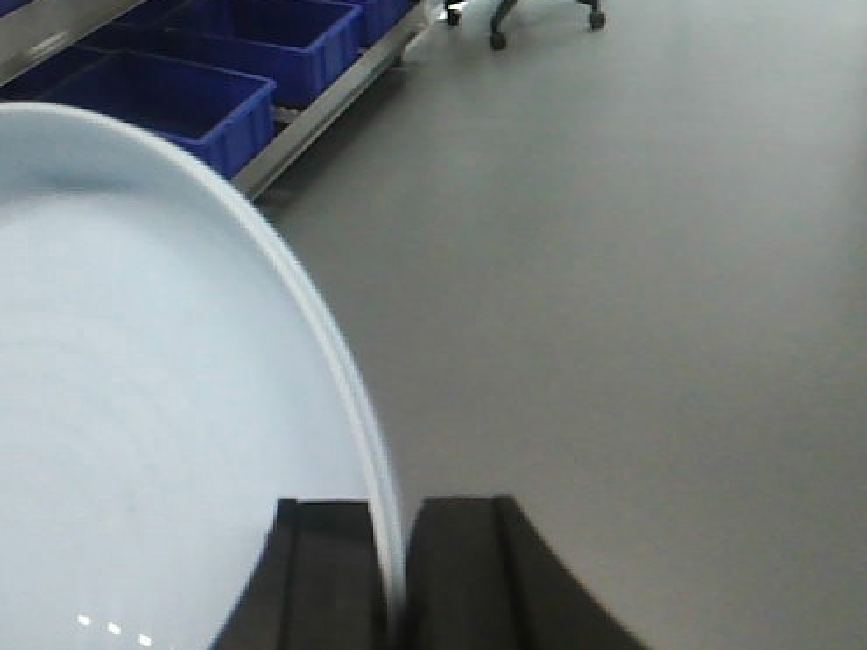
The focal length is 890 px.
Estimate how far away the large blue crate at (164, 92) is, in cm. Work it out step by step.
Physical size ≈ 49.7 cm
Opposite edges: (96, 64), (270, 138)
Size in the image = √((270 − 96)² + (138 − 64)²) = 189 px
Distance = focal length × physical size ÷ size in the image = 890 × 49.7 ÷ 189 = 234.0 cm
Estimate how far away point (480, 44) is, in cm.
326.7
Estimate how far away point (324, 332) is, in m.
0.148
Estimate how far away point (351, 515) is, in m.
0.108
